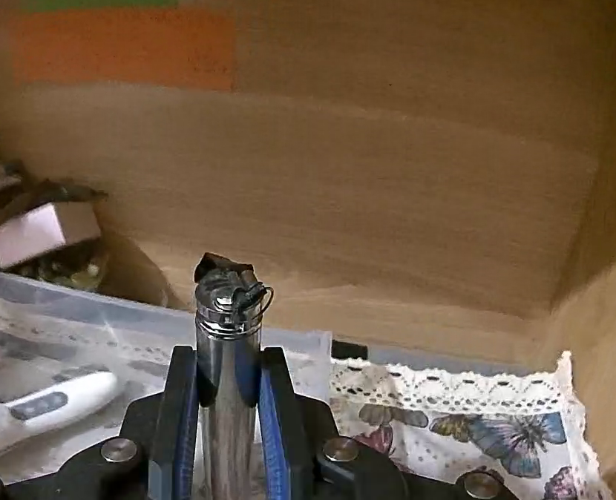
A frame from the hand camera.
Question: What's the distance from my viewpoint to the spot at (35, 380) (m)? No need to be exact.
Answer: 0.29 m, roughly.

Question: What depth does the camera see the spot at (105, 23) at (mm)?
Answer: Depth: 308 mm.

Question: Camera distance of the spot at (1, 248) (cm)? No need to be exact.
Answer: I'd say 32 cm.

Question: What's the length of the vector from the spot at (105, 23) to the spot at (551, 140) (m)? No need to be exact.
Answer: Close to 0.37 m.

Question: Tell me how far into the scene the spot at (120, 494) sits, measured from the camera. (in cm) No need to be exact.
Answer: Looks like 7 cm.

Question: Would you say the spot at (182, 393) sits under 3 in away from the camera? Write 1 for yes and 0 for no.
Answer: 0

